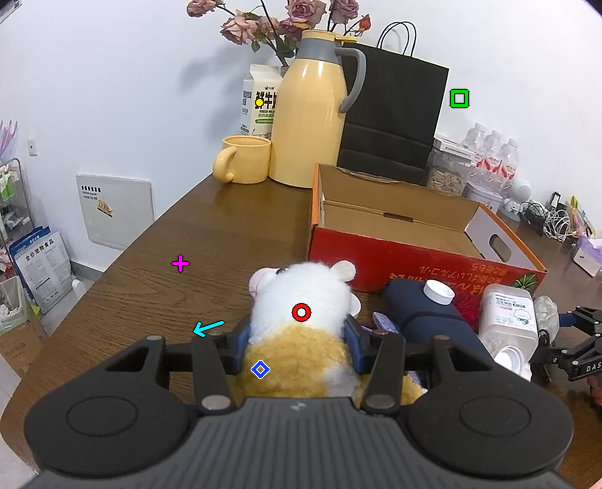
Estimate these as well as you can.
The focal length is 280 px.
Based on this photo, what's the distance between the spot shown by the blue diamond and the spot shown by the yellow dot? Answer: 0.563 m.
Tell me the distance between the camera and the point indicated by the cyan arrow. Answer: 0.228 m.
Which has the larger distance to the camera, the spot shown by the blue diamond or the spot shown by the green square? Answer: The spot shown by the green square.
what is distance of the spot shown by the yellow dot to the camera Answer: 0.528 m.
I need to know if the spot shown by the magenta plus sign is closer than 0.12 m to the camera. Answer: No.
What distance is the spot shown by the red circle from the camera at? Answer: 0.126 m.
